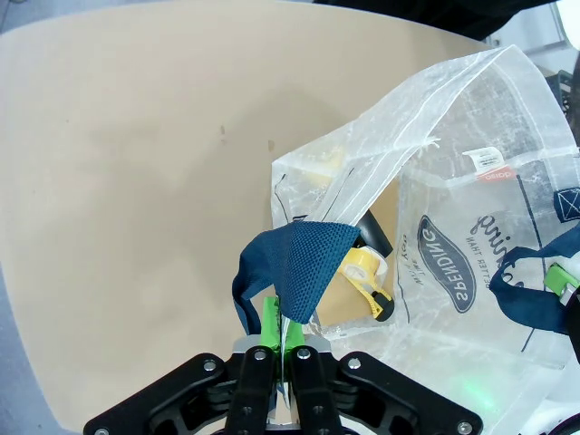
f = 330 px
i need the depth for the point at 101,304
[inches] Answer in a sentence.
I'd say 14.0 inches.
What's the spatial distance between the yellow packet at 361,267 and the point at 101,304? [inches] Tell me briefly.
roughly 12.7 inches
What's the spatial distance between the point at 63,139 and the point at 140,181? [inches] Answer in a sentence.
I'd say 4.6 inches.
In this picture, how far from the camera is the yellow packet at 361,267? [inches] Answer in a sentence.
I'd estimate 15.1 inches.
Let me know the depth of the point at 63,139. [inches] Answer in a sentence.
The point at 63,139 sits about 13.0 inches away.
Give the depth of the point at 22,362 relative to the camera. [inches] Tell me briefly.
Around 13.2 inches.
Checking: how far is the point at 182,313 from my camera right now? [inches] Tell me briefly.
About 15.1 inches from the camera.
